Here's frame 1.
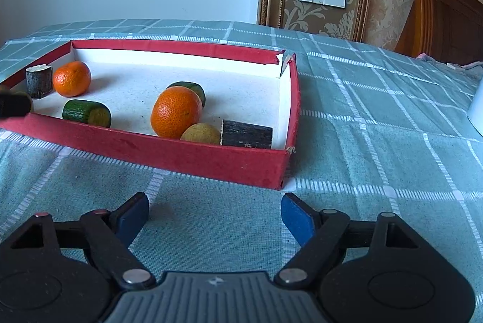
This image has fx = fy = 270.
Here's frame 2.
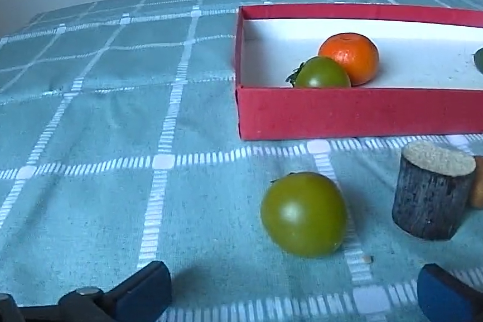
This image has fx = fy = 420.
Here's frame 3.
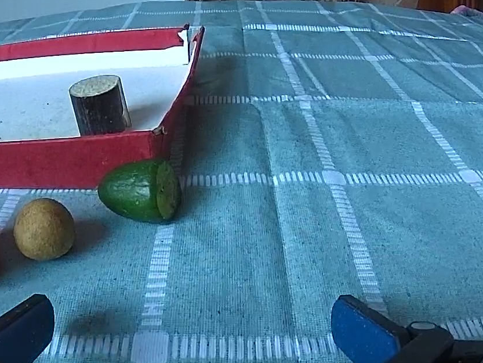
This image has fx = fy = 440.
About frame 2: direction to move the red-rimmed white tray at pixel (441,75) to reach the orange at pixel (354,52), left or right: left
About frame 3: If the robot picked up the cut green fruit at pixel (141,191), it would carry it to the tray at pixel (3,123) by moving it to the left in the frame.
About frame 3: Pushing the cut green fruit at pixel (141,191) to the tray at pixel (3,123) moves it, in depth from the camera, farther
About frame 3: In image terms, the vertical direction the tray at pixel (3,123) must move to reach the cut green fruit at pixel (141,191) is down.
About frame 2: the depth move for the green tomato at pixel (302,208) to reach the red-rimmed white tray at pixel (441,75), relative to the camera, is farther
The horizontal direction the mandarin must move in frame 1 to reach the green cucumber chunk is left.
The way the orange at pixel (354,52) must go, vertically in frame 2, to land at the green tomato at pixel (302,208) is down.
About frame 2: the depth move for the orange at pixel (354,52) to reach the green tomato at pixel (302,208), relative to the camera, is closer
